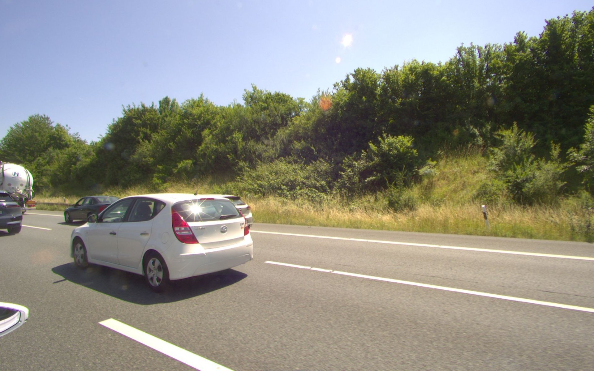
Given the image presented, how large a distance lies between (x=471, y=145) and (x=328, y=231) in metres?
12.8

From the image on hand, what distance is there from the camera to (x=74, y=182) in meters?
47.3

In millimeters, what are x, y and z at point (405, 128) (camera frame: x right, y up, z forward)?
(7937, 4465, 22334)

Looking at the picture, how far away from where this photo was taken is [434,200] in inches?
622

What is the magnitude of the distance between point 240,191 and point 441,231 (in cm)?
1575

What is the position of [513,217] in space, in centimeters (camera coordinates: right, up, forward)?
(755, -89, 1061)

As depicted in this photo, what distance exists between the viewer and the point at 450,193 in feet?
52.3

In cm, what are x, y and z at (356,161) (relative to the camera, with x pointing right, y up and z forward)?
(428, 208, 2181)

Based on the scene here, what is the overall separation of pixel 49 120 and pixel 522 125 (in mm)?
71315

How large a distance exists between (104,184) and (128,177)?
15.5ft

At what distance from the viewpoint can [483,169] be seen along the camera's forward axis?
56.6 ft

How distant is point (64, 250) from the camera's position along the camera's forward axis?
7983mm

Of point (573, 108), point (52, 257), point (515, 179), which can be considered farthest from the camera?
point (573, 108)

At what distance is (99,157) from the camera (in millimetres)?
41237

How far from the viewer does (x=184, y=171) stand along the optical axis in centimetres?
3150

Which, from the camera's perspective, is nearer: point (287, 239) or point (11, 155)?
point (287, 239)

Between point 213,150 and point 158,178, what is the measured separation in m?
7.22

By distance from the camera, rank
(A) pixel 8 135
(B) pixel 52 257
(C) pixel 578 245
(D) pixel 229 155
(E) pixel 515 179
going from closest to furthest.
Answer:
(B) pixel 52 257
(C) pixel 578 245
(E) pixel 515 179
(D) pixel 229 155
(A) pixel 8 135

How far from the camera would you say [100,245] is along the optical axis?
18.4 ft

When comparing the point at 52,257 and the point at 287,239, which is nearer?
the point at 52,257

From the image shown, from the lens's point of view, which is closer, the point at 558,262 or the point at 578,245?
the point at 558,262

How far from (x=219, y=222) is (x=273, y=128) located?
25715 millimetres

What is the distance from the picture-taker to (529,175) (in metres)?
13.7
